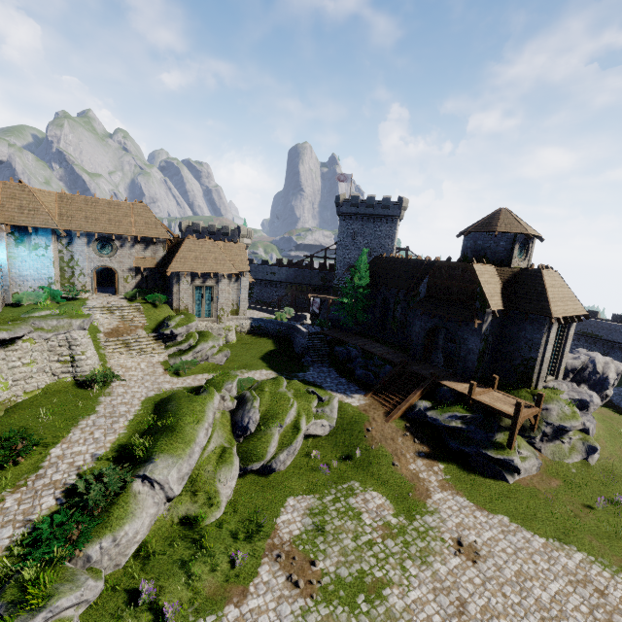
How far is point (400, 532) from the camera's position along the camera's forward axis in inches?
592

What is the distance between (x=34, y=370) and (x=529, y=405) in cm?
3165

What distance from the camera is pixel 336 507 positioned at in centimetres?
1612

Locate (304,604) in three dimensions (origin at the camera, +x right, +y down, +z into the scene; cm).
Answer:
(-24, 1094, 1158)

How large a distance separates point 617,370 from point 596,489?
1295cm

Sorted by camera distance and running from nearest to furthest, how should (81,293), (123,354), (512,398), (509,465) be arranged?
1. (509,465)
2. (512,398)
3. (123,354)
4. (81,293)

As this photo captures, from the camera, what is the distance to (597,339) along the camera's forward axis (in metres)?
47.2

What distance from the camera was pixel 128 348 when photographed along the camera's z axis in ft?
80.8

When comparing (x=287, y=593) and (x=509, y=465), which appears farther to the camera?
(x=509, y=465)

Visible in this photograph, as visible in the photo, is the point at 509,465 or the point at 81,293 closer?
the point at 509,465

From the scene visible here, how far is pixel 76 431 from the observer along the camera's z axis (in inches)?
621

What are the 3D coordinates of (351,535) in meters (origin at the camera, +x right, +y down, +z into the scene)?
(1.89, 10.56, 14.59)

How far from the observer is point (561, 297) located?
2389 centimetres

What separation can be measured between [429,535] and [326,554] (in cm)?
524

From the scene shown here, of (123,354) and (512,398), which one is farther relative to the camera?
(123,354)

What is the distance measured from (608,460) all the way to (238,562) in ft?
79.1

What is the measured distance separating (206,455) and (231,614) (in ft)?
23.1

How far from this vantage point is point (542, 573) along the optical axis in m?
13.6

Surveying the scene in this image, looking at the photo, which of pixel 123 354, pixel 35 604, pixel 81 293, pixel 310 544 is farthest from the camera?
pixel 81 293

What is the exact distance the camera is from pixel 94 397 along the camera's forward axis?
19.0 meters

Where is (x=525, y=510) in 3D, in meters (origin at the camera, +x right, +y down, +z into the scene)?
(11.76, 10.96, 17.06)

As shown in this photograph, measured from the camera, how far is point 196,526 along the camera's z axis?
45.5 feet

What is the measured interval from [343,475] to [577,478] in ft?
50.1
